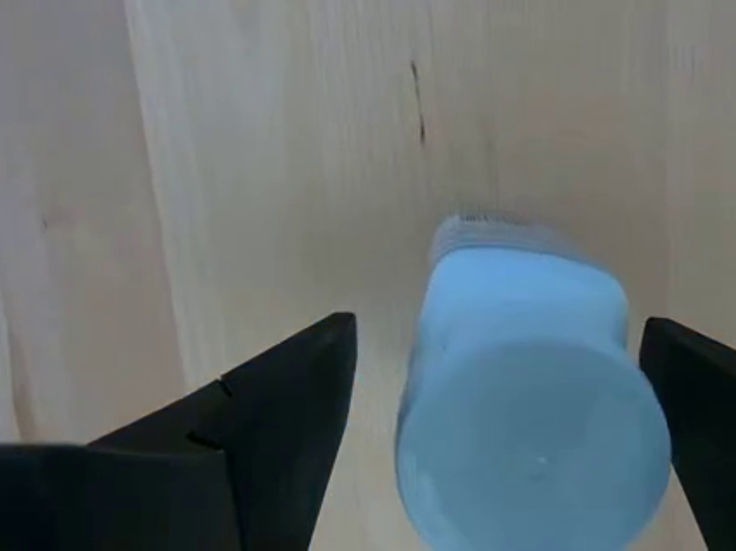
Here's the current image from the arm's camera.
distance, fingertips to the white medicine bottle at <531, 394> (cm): 4
